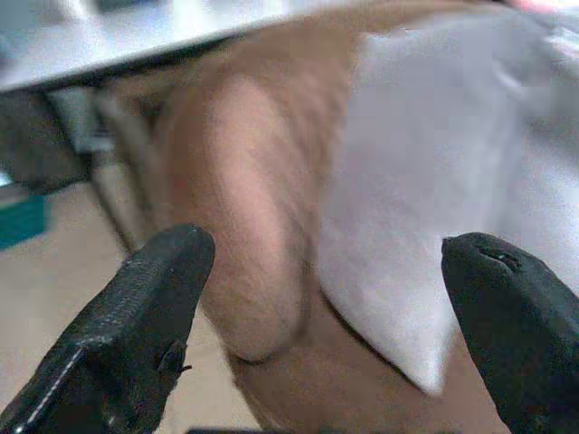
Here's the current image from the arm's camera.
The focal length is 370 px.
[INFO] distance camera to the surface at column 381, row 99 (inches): 17.1
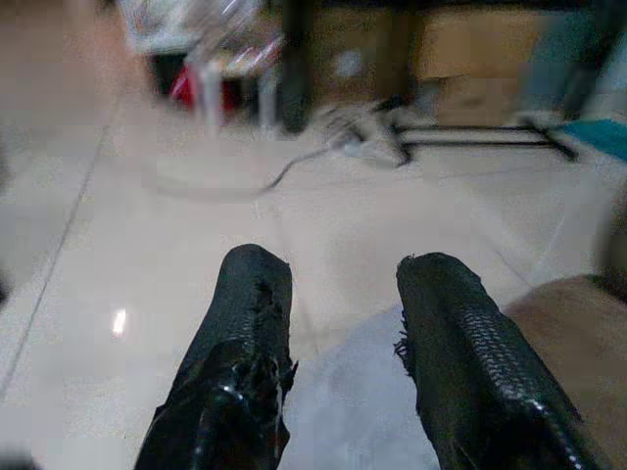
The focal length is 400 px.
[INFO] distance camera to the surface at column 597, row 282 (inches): 17.4
